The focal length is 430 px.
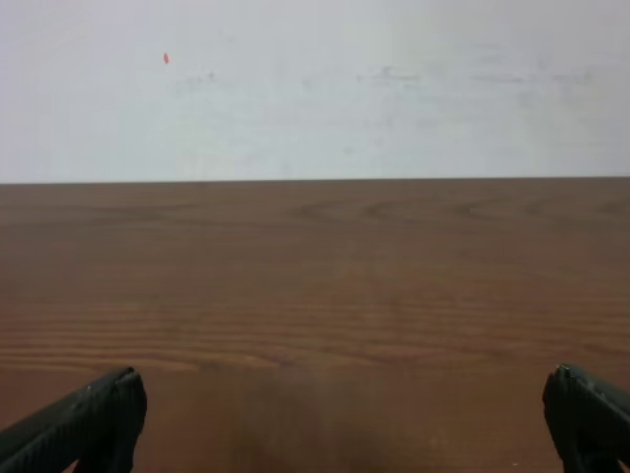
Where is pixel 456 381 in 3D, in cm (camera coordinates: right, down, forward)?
(10.3, 10.6, 30.4)

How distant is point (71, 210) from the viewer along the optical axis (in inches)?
22.02

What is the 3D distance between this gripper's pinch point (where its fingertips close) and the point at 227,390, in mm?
234

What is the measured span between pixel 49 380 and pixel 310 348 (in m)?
0.19

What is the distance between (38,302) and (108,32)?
337 mm

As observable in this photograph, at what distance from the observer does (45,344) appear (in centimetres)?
35.4

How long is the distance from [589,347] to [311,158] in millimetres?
418

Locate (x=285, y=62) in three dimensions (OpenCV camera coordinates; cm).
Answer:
(-3.7, -22.2, 54.9)

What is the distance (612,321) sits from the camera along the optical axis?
13.69 inches

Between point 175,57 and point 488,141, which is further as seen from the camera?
point 488,141

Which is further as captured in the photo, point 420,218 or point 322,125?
point 322,125

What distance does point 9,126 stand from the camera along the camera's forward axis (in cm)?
59.9

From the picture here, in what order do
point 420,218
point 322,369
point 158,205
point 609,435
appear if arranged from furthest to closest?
point 158,205, point 420,218, point 322,369, point 609,435

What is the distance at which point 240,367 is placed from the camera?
32.5cm

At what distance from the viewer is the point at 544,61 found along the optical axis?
1.769ft

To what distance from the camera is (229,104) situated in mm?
577

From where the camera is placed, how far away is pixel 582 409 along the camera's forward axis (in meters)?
0.08

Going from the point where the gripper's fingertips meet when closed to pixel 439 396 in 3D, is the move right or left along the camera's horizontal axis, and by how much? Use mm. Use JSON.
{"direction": "right", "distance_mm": 81}

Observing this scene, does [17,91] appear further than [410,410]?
Yes

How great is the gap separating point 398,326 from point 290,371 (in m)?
0.10

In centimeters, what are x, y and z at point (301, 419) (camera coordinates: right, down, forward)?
(-0.9, 12.1, 28.3)

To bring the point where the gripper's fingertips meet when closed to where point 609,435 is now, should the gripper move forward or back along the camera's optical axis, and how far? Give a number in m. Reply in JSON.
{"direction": "back", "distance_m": 0.026}

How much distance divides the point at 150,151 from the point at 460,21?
0.45 meters

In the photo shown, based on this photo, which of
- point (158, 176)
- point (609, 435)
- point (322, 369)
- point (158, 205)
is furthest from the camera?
point (158, 176)

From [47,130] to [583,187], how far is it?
748 millimetres

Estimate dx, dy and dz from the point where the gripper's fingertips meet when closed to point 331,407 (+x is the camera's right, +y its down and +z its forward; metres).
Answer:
(0.005, 0.083, 0.195)

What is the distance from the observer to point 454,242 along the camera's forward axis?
0.47 m
